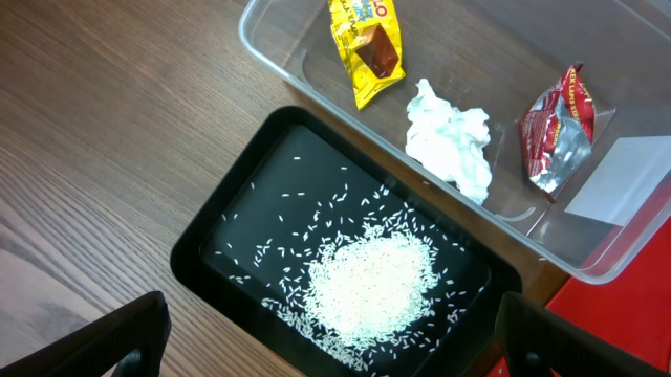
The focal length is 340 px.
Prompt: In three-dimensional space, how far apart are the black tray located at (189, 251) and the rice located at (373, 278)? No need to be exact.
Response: 18 cm

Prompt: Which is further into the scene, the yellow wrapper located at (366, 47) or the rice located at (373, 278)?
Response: The rice

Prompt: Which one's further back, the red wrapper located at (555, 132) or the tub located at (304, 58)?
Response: The tub

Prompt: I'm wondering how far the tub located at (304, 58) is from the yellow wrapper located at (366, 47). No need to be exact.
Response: 7 cm

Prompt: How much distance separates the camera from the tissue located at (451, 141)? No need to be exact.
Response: 29 cm

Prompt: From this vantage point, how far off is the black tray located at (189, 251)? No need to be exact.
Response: 33 cm

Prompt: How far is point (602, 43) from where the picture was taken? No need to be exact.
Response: 32 cm

